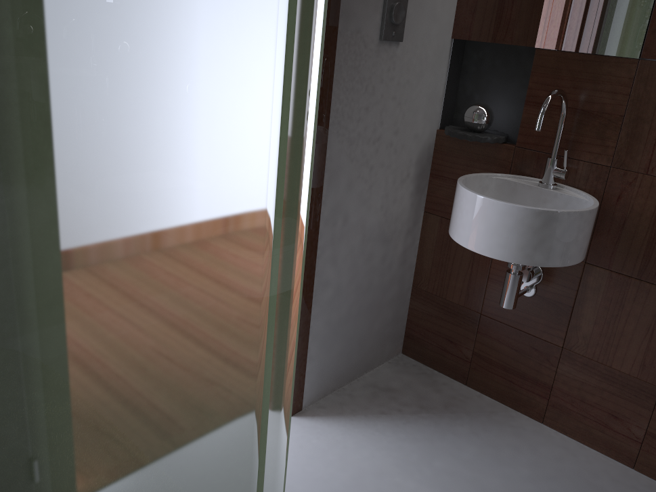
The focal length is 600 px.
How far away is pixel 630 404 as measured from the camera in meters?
1.94

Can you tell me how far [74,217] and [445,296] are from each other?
79.0 inches

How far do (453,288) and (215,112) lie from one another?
190 centimetres

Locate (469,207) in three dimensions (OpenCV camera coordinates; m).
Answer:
(0.41, -0.11, 1.75)

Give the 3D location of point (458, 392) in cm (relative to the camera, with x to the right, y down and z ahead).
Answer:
(50, 57, 231)

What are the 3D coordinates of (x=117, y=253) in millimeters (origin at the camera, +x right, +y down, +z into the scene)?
(-174, 6, 495)

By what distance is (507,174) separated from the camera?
2001mm

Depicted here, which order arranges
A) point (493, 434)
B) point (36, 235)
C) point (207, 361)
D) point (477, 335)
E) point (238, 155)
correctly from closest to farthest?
1. point (36, 235)
2. point (238, 155)
3. point (207, 361)
4. point (493, 434)
5. point (477, 335)

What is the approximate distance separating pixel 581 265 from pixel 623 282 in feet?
0.44

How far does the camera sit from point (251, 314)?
2.11ft

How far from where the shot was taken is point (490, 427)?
213 cm

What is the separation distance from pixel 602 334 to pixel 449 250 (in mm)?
609

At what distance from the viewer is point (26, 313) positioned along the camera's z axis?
17.8 inches

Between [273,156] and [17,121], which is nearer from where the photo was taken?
[17,121]

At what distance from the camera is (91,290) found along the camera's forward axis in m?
0.49

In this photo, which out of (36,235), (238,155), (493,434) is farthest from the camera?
(493,434)

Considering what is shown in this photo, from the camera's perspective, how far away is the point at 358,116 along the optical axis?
186cm

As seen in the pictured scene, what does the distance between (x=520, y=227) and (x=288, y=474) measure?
100 centimetres

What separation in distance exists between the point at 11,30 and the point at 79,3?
0.05 m

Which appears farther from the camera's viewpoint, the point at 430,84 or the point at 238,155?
the point at 430,84

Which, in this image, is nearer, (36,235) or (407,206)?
(36,235)

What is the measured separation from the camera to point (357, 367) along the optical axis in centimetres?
231

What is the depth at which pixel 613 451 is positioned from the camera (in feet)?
6.61
